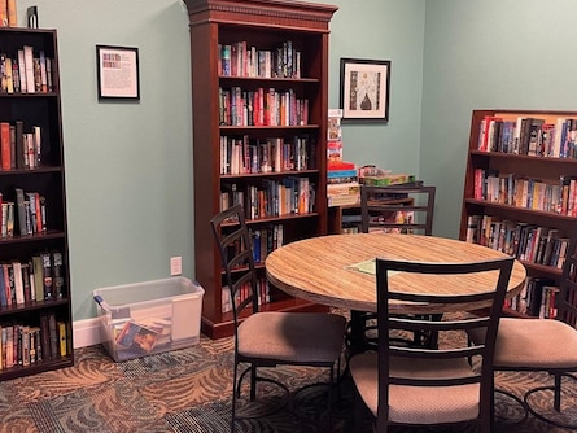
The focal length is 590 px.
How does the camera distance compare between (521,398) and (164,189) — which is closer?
(521,398)

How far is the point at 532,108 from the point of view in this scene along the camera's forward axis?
396cm

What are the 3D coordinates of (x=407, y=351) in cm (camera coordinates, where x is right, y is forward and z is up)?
(40, 200, -46)

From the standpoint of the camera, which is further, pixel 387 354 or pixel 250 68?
pixel 250 68

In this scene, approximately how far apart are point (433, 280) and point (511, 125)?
197 cm

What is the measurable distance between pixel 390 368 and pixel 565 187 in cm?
198

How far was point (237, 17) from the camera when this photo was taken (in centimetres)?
358

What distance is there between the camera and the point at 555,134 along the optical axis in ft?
11.7

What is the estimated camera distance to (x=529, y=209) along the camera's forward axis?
374 cm

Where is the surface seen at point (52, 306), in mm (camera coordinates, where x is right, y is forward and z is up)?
(-1290, 3384, -490)

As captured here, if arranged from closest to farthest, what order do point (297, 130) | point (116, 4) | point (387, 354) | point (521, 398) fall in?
point (387, 354), point (521, 398), point (116, 4), point (297, 130)

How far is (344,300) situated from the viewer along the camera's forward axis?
216 centimetres

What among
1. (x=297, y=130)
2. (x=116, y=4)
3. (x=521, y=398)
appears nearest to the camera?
(x=521, y=398)

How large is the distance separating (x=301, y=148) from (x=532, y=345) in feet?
6.95

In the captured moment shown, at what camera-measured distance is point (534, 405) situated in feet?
9.59

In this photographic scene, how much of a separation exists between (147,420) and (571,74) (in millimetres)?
3218

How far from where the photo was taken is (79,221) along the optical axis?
11.9 feet

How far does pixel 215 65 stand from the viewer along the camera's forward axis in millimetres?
3555

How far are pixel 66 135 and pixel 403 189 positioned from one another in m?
2.01

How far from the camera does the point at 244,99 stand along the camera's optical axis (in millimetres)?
3790

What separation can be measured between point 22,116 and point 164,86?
0.83 metres

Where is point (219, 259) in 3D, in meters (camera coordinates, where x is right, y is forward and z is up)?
(-0.42, 3.76, -0.27)

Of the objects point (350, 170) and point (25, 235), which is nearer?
point (25, 235)
